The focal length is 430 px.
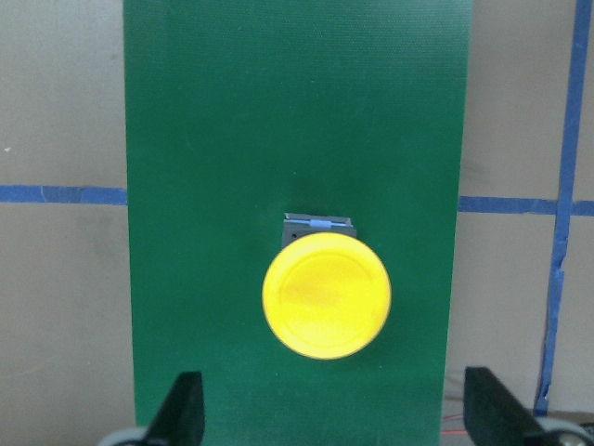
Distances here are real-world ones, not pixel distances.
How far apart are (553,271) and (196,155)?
238 millimetres

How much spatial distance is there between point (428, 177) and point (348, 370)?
0.097m

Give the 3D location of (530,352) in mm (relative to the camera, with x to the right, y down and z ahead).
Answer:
(155, 87, 288)

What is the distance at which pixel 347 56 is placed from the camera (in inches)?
7.35

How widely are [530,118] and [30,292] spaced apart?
12.91 inches

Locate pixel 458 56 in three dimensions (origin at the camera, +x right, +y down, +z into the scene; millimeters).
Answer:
(70, -73, 189)

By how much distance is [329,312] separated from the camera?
0.504 feet

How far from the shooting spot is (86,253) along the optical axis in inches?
10.45

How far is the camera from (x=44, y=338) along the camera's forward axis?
0.271 meters

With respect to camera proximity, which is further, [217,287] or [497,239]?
[497,239]

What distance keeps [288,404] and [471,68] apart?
0.713ft

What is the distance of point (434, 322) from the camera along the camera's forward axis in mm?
204

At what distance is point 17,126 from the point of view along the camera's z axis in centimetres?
25.3

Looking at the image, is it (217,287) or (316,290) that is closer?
(316,290)

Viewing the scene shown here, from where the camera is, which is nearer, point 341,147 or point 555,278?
point 341,147

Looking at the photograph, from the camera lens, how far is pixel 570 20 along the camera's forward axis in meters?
0.259

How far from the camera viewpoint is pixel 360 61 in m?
0.187

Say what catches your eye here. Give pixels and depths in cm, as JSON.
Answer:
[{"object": "yellow cap", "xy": [325, 295], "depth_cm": 15.3}]
